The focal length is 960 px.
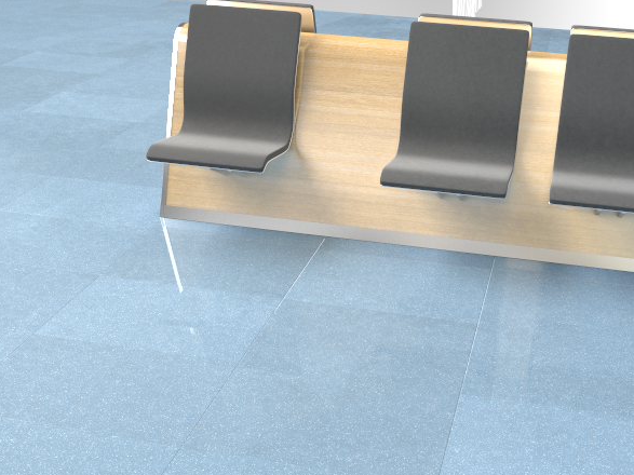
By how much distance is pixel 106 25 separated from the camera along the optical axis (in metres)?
8.36

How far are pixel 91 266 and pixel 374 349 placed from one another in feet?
4.18

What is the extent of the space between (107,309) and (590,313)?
5.85ft

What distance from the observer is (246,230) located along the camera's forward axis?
4239mm

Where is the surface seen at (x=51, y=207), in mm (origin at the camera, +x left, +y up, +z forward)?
(1196, 131, 4458)

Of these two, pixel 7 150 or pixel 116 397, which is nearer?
pixel 116 397

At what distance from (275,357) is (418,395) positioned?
52 centimetres

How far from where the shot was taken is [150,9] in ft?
29.9

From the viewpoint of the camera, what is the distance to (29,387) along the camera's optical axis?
3.04 meters

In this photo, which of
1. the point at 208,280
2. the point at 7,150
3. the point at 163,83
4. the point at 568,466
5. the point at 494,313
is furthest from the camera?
the point at 163,83

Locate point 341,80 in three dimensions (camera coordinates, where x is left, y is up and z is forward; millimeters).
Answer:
(-109, 671, 4148)

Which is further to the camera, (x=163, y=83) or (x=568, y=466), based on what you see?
(x=163, y=83)

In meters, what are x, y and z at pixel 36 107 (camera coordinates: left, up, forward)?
(1.68, 0.78, 5.98)

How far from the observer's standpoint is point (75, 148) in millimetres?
5263

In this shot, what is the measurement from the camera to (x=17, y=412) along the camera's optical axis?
2910 millimetres

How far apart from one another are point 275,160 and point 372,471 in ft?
6.24

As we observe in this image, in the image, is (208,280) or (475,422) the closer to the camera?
(475,422)

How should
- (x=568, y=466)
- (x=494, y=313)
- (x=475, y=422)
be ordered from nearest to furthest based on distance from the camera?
1. (x=568, y=466)
2. (x=475, y=422)
3. (x=494, y=313)

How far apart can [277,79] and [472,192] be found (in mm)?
1040

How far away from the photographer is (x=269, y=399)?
2.97 m

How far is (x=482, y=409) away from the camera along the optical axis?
2922 mm

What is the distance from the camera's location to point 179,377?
10.2ft

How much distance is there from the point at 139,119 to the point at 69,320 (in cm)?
254
